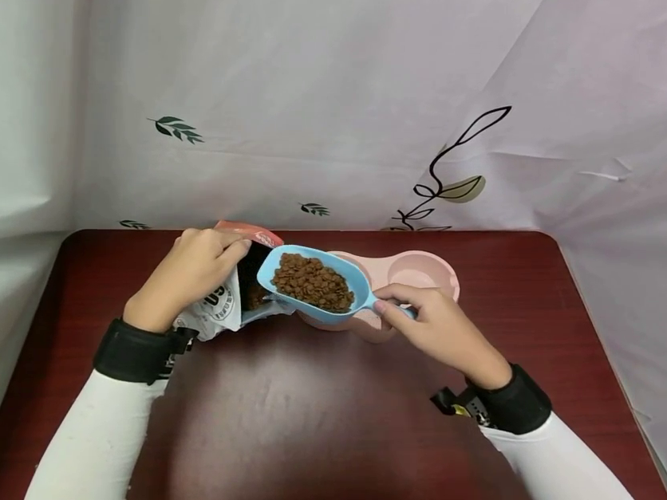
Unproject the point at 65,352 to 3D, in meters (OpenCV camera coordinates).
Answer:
(-0.425, 0.181, 0.570)

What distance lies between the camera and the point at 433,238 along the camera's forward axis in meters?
0.83

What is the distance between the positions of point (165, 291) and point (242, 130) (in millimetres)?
248

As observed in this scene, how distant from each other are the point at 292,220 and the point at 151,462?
47.2cm

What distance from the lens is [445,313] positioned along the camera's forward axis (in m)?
0.39

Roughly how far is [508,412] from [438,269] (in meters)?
0.33

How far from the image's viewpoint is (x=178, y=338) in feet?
1.22

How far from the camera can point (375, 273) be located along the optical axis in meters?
0.66

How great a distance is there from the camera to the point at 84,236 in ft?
2.19

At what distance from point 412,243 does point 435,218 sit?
0.14 metres

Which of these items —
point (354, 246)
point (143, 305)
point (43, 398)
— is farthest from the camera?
point (354, 246)

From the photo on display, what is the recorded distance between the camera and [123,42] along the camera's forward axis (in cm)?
33.1

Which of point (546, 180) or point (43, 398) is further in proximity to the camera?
point (546, 180)

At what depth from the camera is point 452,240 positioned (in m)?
0.84

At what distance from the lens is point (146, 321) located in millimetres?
353

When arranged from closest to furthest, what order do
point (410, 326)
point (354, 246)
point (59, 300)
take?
point (410, 326) → point (59, 300) → point (354, 246)

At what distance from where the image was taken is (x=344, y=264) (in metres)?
0.46

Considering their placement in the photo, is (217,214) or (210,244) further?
(217,214)

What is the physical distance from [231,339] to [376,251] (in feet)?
1.27

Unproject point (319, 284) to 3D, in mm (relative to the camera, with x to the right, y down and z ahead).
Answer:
(-17, 46, 449)

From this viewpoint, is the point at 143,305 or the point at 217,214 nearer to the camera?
the point at 143,305

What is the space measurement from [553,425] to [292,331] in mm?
384

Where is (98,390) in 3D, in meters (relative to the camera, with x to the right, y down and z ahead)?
(-0.215, 0.142, 0.331)
